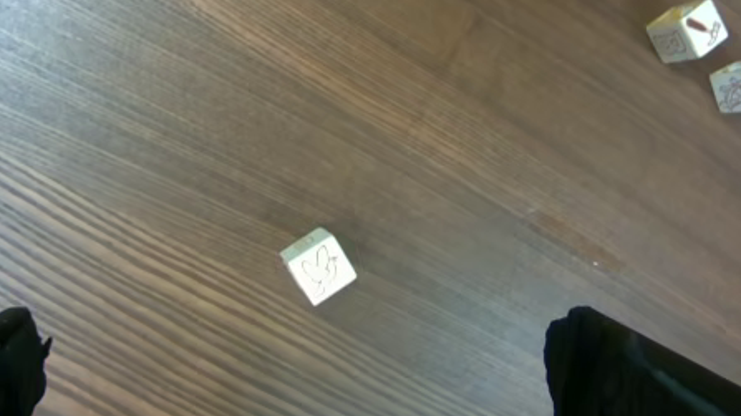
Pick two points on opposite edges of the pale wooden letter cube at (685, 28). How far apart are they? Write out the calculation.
Actual span ≈ 3.9 cm
Edge pixels: (675, 7), (700, 57)
Span in pixels = √((700 - 675)² + (57 - 7)²) = 56 px
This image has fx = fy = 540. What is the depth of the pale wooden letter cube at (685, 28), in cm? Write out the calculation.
Depth = focal length × actual span / span in pixels = 540 × 3.9 / 56 = 37.6 cm
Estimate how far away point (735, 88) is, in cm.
38.1
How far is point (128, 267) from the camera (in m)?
0.31
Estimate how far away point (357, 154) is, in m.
0.34
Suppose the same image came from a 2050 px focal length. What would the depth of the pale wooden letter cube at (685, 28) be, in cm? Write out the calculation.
Depth = focal length × actual span / span in pixels = 2050 × 3.9 / 56 = 142.8 cm
